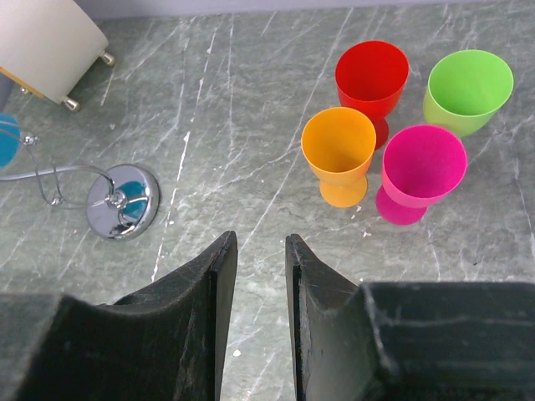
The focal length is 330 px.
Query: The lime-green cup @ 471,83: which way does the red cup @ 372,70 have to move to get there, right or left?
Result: right
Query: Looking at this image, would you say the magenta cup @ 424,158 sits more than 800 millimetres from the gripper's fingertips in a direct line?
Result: no
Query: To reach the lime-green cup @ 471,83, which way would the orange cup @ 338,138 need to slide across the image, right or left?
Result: right
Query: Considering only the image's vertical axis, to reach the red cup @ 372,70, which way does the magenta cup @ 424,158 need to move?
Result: up
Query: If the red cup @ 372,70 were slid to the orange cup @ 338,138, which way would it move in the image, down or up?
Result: down
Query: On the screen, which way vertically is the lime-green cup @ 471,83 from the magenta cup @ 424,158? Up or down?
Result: up
